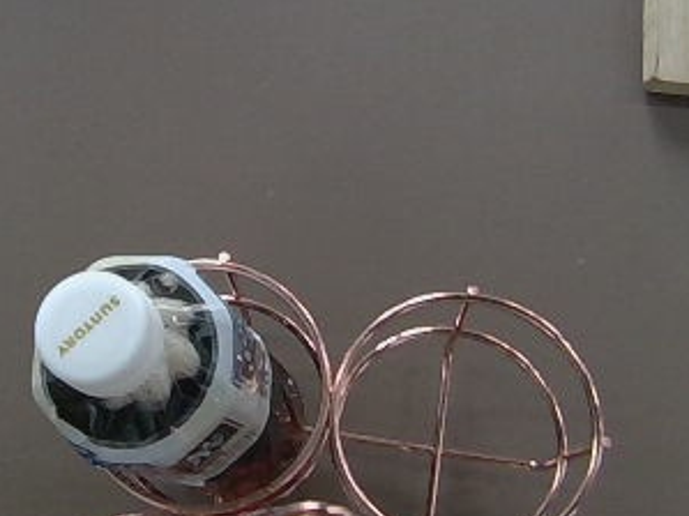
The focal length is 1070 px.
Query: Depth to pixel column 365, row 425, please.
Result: 481 mm
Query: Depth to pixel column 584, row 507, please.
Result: 480 mm
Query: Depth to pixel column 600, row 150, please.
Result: 512 mm
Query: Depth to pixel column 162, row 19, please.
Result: 511 mm
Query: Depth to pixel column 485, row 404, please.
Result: 486 mm
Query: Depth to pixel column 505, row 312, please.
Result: 495 mm
